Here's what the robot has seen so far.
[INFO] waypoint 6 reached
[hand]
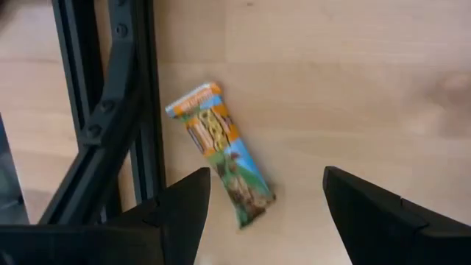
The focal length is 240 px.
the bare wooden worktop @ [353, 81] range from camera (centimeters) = 16.6
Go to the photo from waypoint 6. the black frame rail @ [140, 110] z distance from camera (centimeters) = 18.5
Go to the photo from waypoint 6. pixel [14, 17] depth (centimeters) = 22.0
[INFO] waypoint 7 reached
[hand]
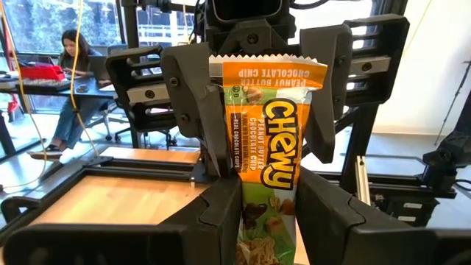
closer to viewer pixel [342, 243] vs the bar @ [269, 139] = pixel [342, 243]
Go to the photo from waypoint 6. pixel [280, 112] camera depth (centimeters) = 18.6
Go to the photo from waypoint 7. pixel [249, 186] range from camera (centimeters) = 9.4
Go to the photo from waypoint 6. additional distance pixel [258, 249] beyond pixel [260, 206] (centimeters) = 3.3
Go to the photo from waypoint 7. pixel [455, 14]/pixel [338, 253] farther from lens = pixel [455, 14]
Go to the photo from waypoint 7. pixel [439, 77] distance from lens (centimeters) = 284.2
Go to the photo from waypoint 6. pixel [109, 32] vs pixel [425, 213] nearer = pixel [425, 213]
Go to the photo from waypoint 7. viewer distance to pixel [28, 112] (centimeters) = 290.0
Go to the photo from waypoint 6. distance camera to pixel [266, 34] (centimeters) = 17.2
